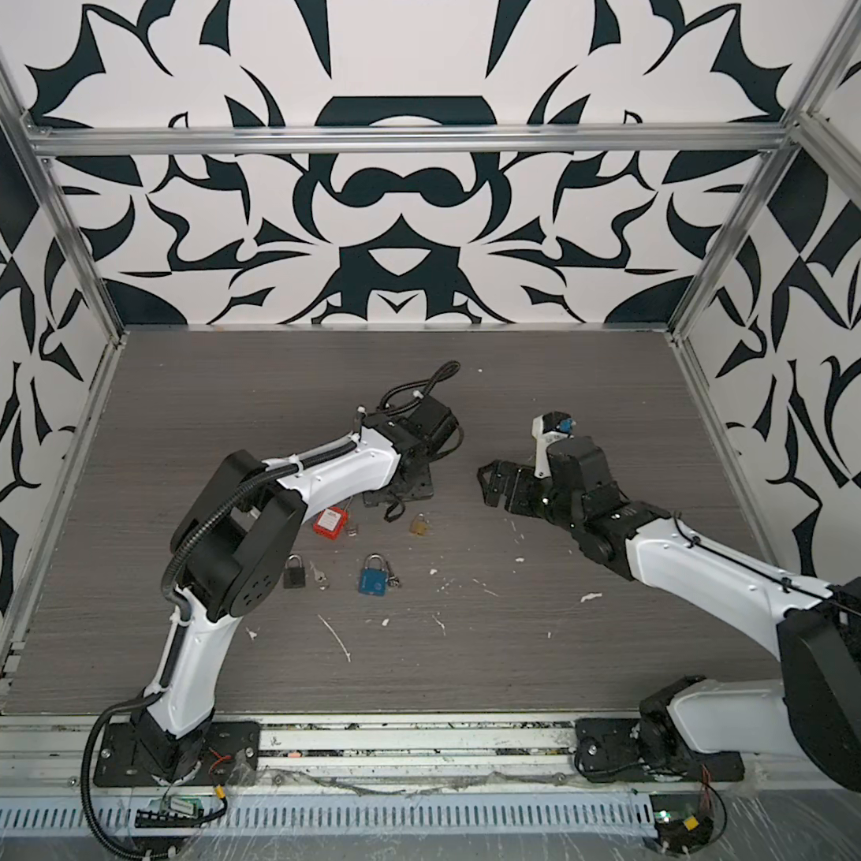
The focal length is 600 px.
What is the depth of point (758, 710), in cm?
53.3
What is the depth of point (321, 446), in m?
0.632
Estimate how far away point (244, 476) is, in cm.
57.6
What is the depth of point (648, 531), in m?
0.621
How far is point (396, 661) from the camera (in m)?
0.834
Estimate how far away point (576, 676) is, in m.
0.816
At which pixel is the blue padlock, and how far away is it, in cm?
(374, 578), 90.5 cm
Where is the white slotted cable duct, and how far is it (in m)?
(617, 813), 0.721 m
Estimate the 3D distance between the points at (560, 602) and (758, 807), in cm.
31.2
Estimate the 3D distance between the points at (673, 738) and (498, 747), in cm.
21.7
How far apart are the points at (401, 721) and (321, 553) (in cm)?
26.4
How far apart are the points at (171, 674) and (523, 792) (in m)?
0.458
